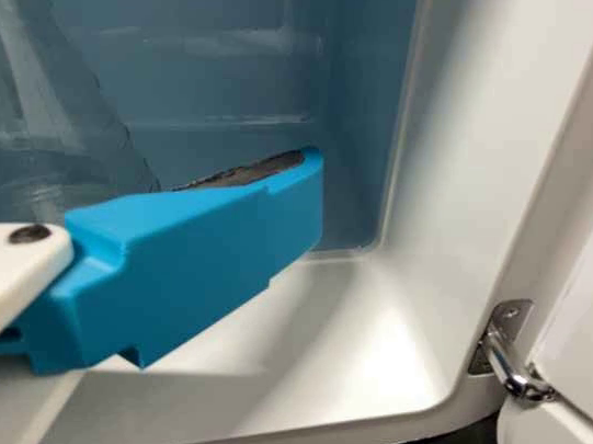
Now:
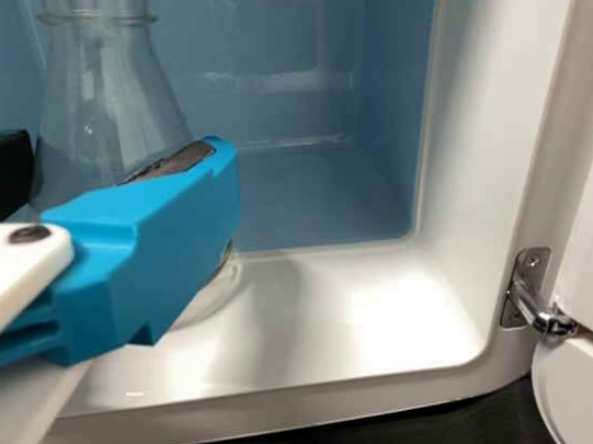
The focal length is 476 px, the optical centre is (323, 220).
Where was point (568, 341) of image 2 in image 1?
[542, 406]
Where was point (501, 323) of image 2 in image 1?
[469, 370]
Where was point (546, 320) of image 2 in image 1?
[521, 385]
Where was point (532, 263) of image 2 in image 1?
[510, 314]
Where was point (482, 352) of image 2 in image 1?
[447, 398]
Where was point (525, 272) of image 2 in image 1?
[501, 322]
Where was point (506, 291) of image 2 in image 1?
[479, 341]
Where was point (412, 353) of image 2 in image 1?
[370, 395]
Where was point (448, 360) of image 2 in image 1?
[411, 405]
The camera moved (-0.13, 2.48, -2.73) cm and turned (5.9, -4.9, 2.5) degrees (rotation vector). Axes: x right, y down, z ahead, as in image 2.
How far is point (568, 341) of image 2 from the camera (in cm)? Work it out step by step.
In image 1: (542, 406)
Lens distortion: small
With the camera's turn undone = (542, 406) rotated by (-5.9, 4.9, -2.5) degrees = (616, 464)
Parallax in y = 464 − 341 = 123 px
Pixels from centre = 464 − 220 = 244 px
Depth = (focal length × move down − pixels from centre × move ahead) / parallax = (476 × 2.48 − 244 × (-2.73)) / 123 = (1180.48 − (-666.12)) / 123 = 1846.6 / 123 = 15.0 cm
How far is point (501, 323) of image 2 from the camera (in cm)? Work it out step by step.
In image 1: (469, 370)
Lens distortion: small
With the camera's turn undone = (469, 370) rotated by (-5.9, 4.9, -2.5) degrees = (530, 424)
Parallax in y = 424 − 323 = 101 px
Pixels from centre = 424 − 220 = 204 px
Depth = (focal length × move down − pixels from centre × move ahead) / parallax = (476 × 2.48 − 204 × (-2.73)) / 101 = (1180.48 − (-556.92)) / 101 = 1737.4 / 101 = 17.2 cm
